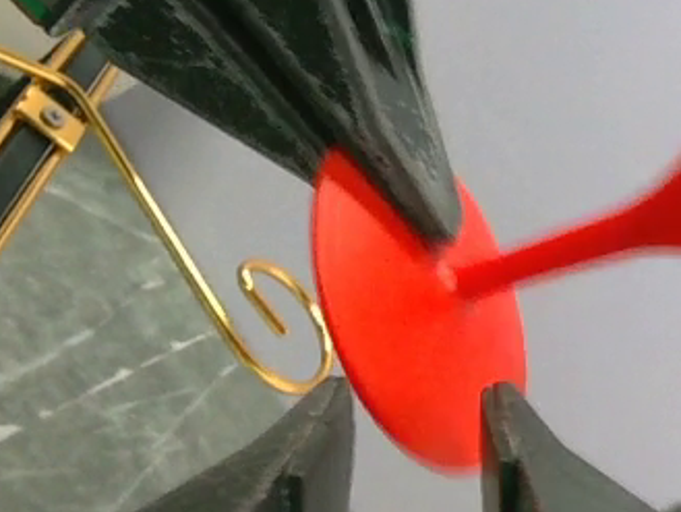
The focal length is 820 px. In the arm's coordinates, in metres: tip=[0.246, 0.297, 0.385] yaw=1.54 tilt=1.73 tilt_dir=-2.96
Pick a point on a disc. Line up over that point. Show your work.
Disc: at (421, 351)
Spot straight below the gripper: (431, 386)
Error right in the image ≈ 0.001 m
Error up in the image ≈ 0.013 m
Image right, in the arm's axes = (cos(yaw), sin(yaw)) = (cos(1.54), sin(1.54)) = (0.031, 1.000)
Image up, in the arm's axes = (-sin(yaw), cos(yaw)) = (-1.000, 0.031)
Move = error right * image right + error up * image up = 0.001 * (0.031, 1.000) + 0.013 * (-1.000, 0.031) = (-0.013, 0.001) m
Goal = tip + move = (0.246, 0.297) + (-0.013, 0.001) = (0.233, 0.298) m
Distance to move = sqrt((-0.013)^2 + 0.001^2) = 0.013 m
Lined up before the move (within 0.02 m)? 0.013 < 0.02, so yes
